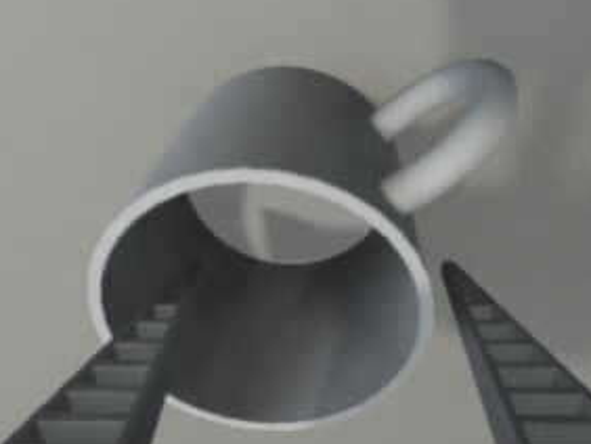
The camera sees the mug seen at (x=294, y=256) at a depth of 19.6 cm.
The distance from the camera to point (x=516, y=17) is 14.6 cm.
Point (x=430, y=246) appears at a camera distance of 19.3 cm.
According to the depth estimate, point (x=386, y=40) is 15.2 cm from the camera.
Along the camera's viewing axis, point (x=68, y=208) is 19.7 cm out.
